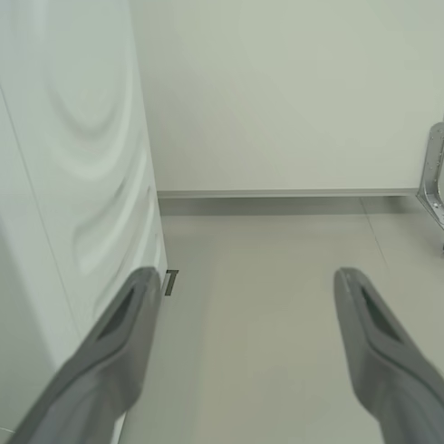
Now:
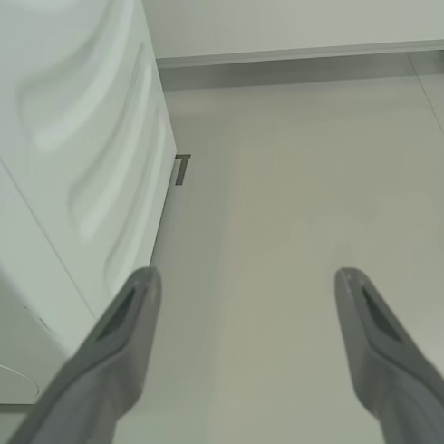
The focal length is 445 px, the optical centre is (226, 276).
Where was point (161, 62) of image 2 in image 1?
[161, 194]
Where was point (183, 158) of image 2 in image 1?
[172, 272]
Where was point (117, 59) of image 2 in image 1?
[133, 202]
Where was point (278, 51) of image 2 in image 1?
[255, 190]
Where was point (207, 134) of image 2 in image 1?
[194, 253]
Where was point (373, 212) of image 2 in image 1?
[329, 324]
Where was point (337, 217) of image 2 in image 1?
[299, 326]
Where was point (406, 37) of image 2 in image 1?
[356, 186]
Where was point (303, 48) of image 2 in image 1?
[275, 189]
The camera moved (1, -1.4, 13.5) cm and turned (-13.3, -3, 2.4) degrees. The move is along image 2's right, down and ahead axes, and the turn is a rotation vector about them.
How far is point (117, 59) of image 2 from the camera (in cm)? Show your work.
Match in image 1: (133, 202)
Lens distortion: small
With the camera's turn undone = (133, 202) rotated by (13.3, 3, -2.4) degrees = (146, 95)
Parallax in y = 95 - 59 = 36 px
Pixels from centre = 95 - 276 = -181 px
Depth = (focal length × move down - pixels from centre × move ahead) / parallax = (445 × (-1.4) - (-181) × 13.5) / 36 = (-623 - (-2443.5)) / 36 = 1820.5 / 36 = 50.6 cm
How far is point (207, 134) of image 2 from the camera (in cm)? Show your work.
Match in image 1: (194, 253)
Lens distortion: small
With the camera's turn undone = (194, 253) rotated by (13.3, 3, -2.4) degrees = (213, 147)
Parallax in y = 147 - 134 = 13 px
Pixels from centre = 147 - 276 = -129 px
Depth = (focal length × move down - pixels from centre × move ahead) / parallax = (445 × (-1.4) - (-129) × 13.5) / 13 = (-623 - (-1741.5)) / 13 = 1118.5 / 13 = 86.0 cm
